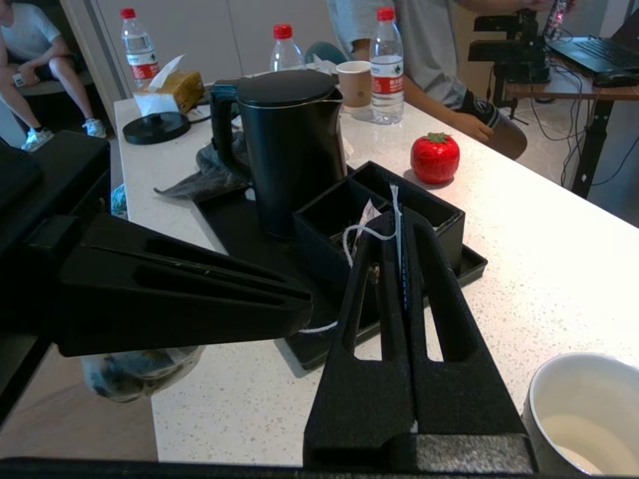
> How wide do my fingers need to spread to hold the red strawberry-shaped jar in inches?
2.8 inches
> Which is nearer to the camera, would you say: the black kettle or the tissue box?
The black kettle
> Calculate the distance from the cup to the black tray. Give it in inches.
19.3 inches
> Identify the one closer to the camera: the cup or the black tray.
The cup
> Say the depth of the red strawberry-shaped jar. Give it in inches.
25.0 inches
